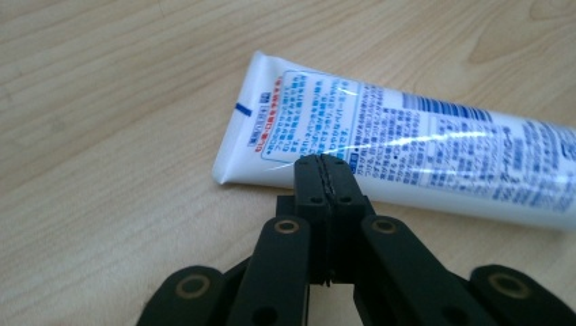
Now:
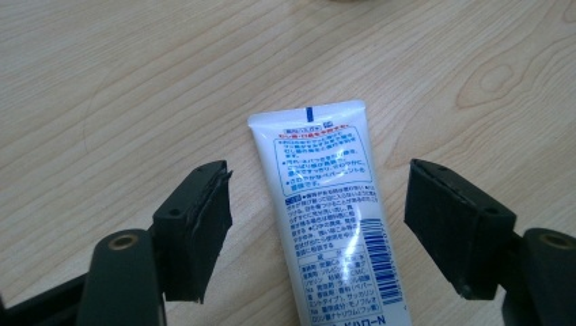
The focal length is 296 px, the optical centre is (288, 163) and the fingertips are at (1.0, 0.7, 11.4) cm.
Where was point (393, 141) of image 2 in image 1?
[474, 41]
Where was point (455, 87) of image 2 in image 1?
[527, 2]
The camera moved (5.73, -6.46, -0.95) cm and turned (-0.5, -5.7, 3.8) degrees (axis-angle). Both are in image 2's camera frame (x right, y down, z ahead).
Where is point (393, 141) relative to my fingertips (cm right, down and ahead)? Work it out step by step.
In image 1: (474, 41)
Lens distortion: small
Without the rotation = (474, 41) rotated by (0.5, 5.7, -3.8) degrees = (509, 15)
Parallax in y = 15 - 141 = -126 px
Pixels from centre = 15 - 163 = -148 px
Depth = (focal length · move down - pixels from centre · move ahead) / parallax = (296 · (-6.46) - (-148) · (-0.95)) / (-126) = (-1912.16 - 140.6) / (-126) = -2052.76 / (-126) = 16.3 cm
Right of the camera = (x - centre x) · depth / focal length = (393 - 288) · 16.3 / 296 = 5.8 cm
Down from the camera = (y - centre y) · depth / focal length = (141 - 163) · 16.3 / 296 = -1.2 cm
Offset = (right, down, depth) - fingertips = (5.8, -1.2, 16.3) - (1.0, 0.7, 11.4) = (4.8, -1.9, 4.9) cm
Between the fingers? no
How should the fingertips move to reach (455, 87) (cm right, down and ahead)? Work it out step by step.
In image 1: (527, 2)
Lens distortion: small
Without the rotation = (527, 2) rotated by (0.5, 5.7, -3.8) degrees = (569, -34)
Parallax in y = -34 - 87 = -121 px
Pixels from centre = -34 - 163 = -197 px
Depth = (focal length · move down - pixels from centre · move ahead) / parallax = (296 · (-6.46) - (-197) · (-0.95)) / (-121) = (-1912.16 - 187.15) / (-121) = -2099.31 / (-121) = 17.3 cm
Right of the camera = (x - centre x) · depth / focal length = (455 - 288) · 17.3 / 296 = 9.8 cm
Down from the camera = (y - centre y) · depth / focal length = (87 - 163) · 17.3 / 296 = -4.4 cm
Offset = (right, down, depth) - fingertips = (9.8, -4.4, 17.3) - (1.0, 0.7, 11.4) = (8.8, -5.1, 5.9) cm
Between the fingers? no
